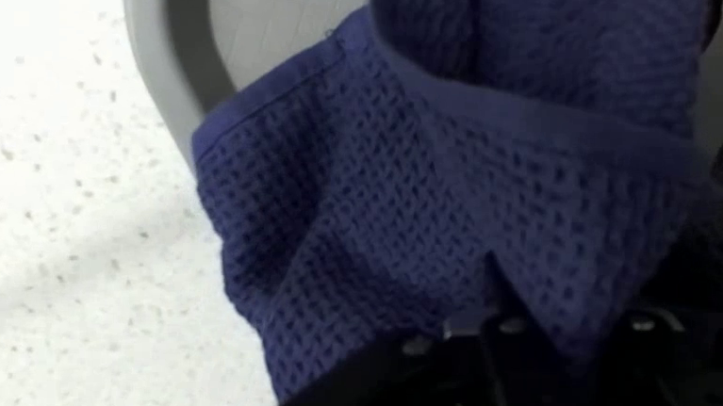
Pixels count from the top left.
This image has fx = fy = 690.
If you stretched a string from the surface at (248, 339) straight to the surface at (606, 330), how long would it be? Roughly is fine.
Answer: 15 centimeters.
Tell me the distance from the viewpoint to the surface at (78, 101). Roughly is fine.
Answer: 22 centimeters.
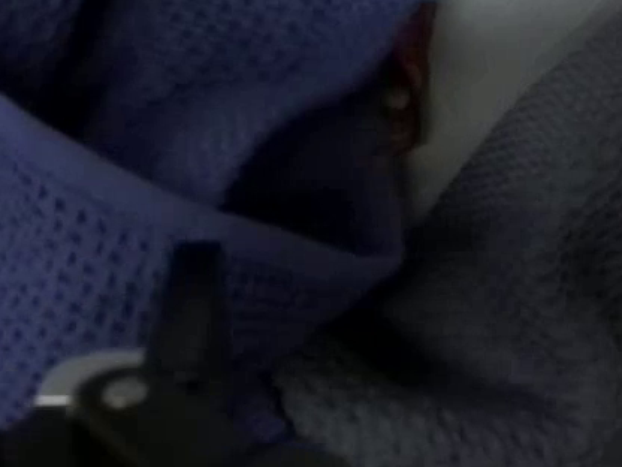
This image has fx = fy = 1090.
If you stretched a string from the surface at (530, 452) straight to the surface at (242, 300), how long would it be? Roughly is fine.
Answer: 9 centimeters.
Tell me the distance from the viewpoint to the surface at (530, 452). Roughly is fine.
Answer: 26 centimeters.
